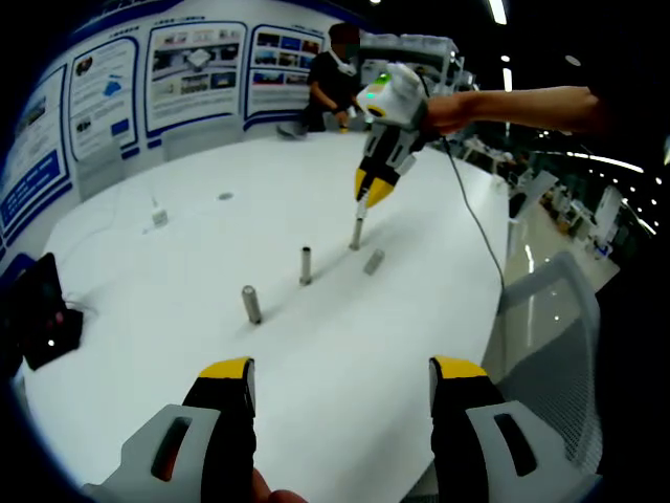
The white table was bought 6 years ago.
How far away from the viewer does the spot at (165, 269) sit? No need to be exact.
28 cm.

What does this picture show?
A wide-angle view over a white table with small metal cylinders on it, where someone's arm holds a yellow-tipped gripper device over one of them and another person is in the background near wall posters.

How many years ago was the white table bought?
The white table was bought 6 years ago.

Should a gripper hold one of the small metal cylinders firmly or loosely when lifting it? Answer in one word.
Firmly

Checking: how far is the spot near (374, 263) from my camera right now? No need to be exact.
35 cm.

Please verify whether the lens is less than 40 cm from the spot at (417, 101). Answer yes or no.
Yes.

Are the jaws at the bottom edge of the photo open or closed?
They are open.

